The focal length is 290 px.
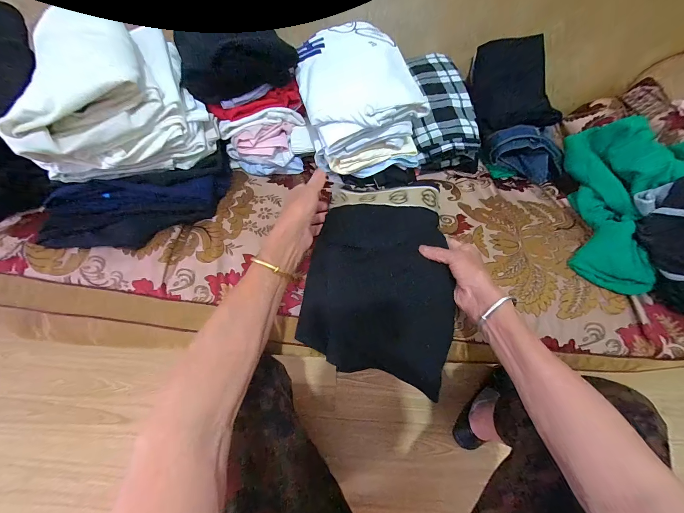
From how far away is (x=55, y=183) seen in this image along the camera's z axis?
0.432 meters

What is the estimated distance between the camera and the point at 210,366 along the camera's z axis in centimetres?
22.3

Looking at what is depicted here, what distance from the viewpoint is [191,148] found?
457mm

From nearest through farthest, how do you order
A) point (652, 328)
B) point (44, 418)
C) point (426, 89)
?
1. point (652, 328)
2. point (426, 89)
3. point (44, 418)

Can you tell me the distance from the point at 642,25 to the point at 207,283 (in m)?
1.086

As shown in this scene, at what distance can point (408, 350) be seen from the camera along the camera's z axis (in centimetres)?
43.0

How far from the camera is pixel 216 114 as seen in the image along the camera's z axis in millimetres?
520

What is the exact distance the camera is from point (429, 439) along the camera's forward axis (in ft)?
2.390

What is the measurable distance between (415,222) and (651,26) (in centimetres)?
80.7

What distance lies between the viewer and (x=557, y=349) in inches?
17.33

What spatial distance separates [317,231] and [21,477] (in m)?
0.944

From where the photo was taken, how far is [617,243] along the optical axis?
17.81 inches

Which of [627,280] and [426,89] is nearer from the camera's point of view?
[627,280]

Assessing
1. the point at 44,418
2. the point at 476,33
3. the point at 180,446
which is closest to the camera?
the point at 180,446

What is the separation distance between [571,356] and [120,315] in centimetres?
67.4

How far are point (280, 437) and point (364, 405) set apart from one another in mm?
445

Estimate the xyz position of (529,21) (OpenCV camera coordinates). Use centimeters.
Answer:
(44.3, -55.4, 69.0)

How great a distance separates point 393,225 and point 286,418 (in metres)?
0.308

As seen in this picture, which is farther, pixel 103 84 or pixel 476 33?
pixel 476 33

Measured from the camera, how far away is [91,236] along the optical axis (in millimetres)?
454

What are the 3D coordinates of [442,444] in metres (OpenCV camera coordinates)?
(0.248, 0.464, 0.721)

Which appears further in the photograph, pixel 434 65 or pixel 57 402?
pixel 57 402

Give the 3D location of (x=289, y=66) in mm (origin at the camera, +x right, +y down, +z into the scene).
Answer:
(-94, -338, 520)
